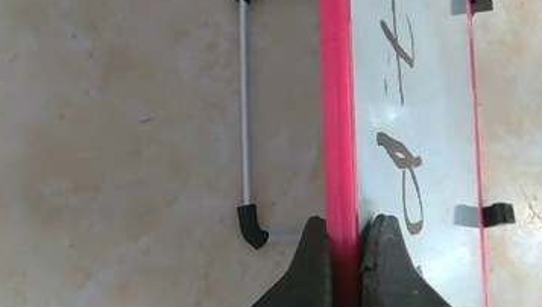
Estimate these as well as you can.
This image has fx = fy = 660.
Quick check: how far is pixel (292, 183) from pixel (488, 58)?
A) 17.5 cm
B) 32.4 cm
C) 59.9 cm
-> A) 17.5 cm
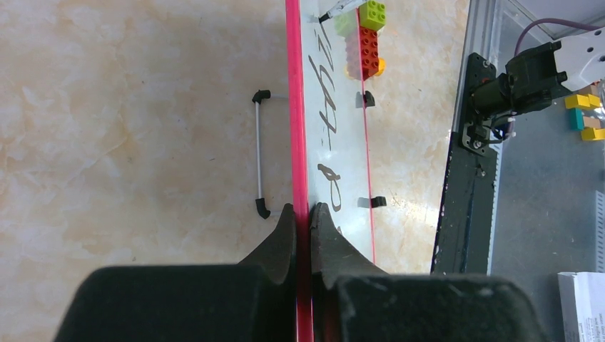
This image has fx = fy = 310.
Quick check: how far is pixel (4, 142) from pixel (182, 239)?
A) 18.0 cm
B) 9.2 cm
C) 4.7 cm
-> A) 18.0 cm
